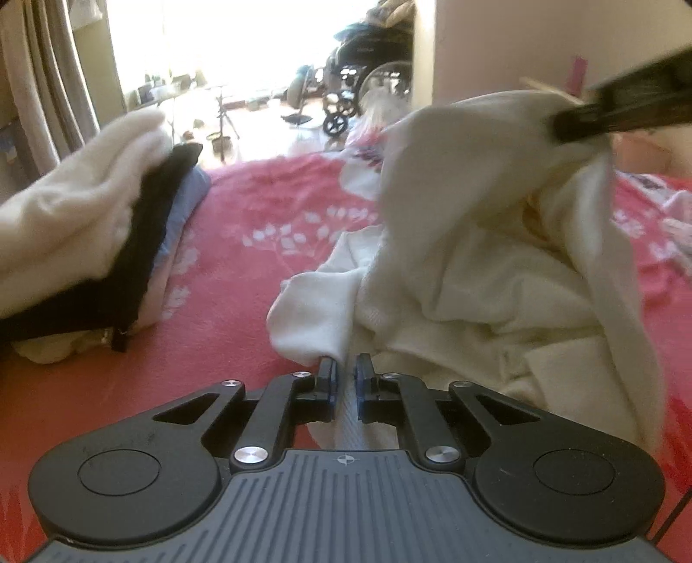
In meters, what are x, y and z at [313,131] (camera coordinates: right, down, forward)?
(-0.217, -0.949, 1.840)

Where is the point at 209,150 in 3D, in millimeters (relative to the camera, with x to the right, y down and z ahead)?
(-915, -887, 1860)

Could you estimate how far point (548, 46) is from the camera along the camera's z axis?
0.906m

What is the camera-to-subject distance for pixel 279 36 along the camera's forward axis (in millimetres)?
2069

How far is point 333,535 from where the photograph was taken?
4.2 centimetres

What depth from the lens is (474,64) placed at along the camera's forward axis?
104.1 cm

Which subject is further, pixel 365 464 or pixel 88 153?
pixel 88 153

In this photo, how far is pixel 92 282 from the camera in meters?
0.194

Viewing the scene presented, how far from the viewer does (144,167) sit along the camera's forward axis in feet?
0.834

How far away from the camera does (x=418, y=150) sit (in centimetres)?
15.0

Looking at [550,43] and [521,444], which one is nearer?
[521,444]

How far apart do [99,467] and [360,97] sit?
182.1 cm

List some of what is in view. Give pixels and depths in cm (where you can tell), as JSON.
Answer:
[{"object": "cream garment", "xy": [475, 269]}, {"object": "pink bedspread", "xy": [268, 208], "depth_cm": 35.6}]

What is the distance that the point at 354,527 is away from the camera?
0.044 m

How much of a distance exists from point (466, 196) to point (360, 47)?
5.612 ft

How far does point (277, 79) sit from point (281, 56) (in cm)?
21.9

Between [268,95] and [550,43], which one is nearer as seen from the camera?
[550,43]

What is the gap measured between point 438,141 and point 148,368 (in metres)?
0.256
